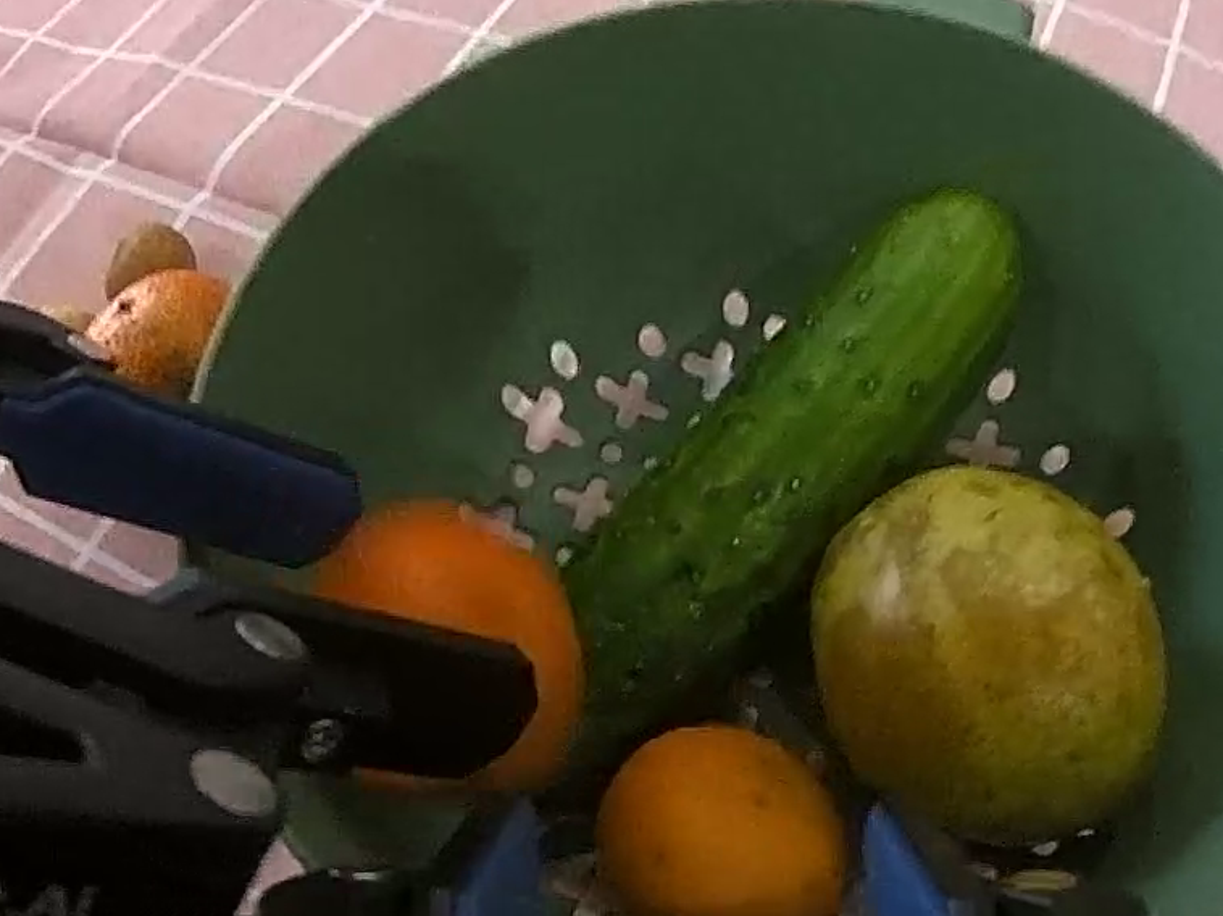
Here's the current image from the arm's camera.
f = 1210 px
> Which side of the frame, left or right, is free of the cucumber?
a) left
b) right
a) left
> A scanner reads this picture one horizontal line at a time, beginning with the bottom line. Which of the yellow-green fruit @ (986, 639) or the cucumber does it reach first?
a) the yellow-green fruit
b) the cucumber
a) the yellow-green fruit
> Suppose the picture is rotated 270 degrees clockwise. Is the yellow-green fruit @ (986, 639) then in the top or bottom half?
a) top
b) bottom
a) top
> For the cucumber to be deleted by the crop, which half of the frame should be trimmed off, left or right?
a) right
b) left
a) right
